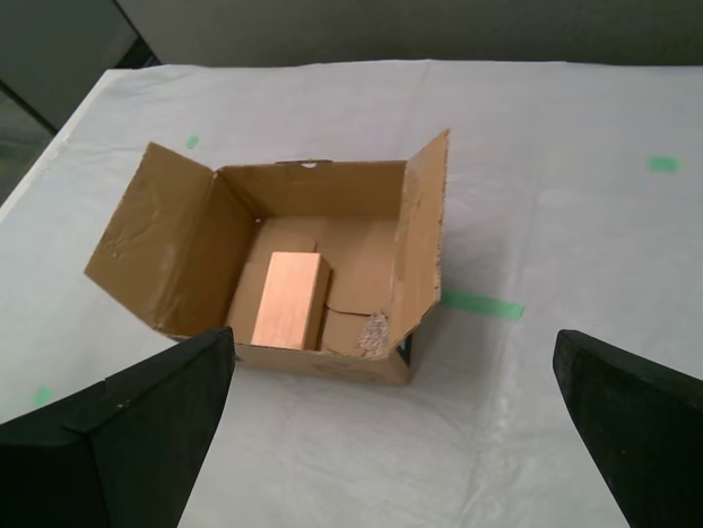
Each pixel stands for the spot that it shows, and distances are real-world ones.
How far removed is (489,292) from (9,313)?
0.662 m

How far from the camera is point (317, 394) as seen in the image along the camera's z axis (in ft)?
1.487

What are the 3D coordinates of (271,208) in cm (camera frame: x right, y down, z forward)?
(-10.0, -7.0, 56.0)

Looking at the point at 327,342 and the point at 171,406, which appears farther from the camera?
the point at 327,342

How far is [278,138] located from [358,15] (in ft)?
0.960

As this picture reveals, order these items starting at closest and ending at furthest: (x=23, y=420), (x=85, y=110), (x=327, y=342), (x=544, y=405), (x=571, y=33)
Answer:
(x=23, y=420), (x=544, y=405), (x=327, y=342), (x=571, y=33), (x=85, y=110)

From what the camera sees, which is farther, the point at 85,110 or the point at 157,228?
the point at 85,110

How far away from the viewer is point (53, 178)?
76.8 centimetres

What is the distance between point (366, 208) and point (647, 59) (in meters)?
0.463

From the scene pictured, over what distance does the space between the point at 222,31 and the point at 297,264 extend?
642mm

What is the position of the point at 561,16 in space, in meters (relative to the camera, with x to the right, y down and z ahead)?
(0.302, -0.357, 0.630)

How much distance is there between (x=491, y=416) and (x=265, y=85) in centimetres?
60.5

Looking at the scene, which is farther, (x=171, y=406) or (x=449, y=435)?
(x=449, y=435)

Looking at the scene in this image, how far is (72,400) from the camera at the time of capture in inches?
2.66

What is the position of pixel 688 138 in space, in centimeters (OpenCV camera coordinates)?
(37.4, -13.9, 48.1)

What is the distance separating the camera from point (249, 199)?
54.9cm

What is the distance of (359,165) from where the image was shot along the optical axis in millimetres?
451

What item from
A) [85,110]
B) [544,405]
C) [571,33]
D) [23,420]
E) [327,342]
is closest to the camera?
[23,420]

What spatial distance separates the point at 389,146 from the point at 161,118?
43.0 centimetres

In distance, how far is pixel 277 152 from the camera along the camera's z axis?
642 millimetres

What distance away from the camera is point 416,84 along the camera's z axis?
632 mm

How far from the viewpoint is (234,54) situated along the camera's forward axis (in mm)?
922

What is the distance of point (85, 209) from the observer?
70.2 cm
